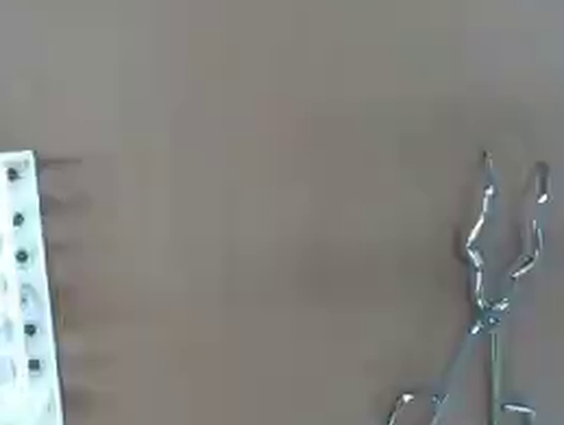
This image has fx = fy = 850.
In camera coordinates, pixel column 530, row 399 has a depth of 0.660 meters.
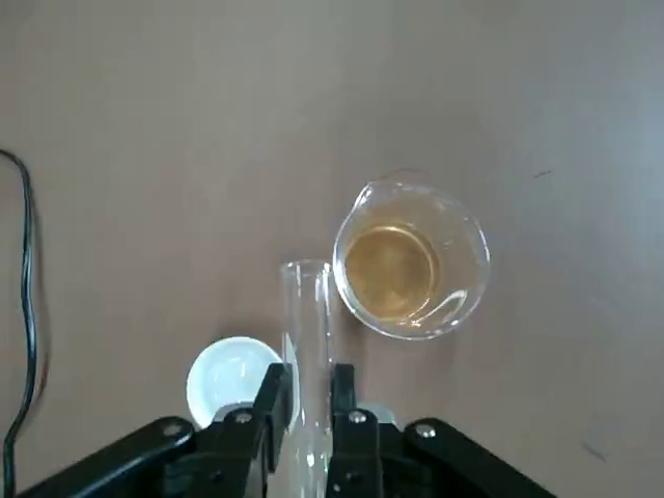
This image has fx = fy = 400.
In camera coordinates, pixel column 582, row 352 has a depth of 0.294 meters.
